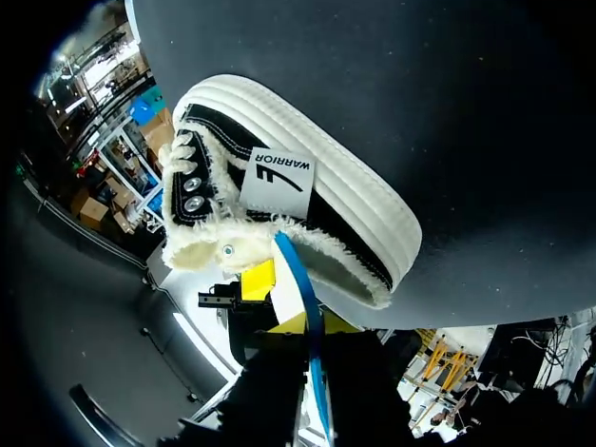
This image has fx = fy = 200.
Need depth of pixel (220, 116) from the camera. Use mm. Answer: 117
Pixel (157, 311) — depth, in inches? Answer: 102.5
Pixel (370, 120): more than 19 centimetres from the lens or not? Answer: no
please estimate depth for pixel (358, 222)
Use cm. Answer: 10.5
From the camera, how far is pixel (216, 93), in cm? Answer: 11.6
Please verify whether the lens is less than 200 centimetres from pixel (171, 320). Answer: no
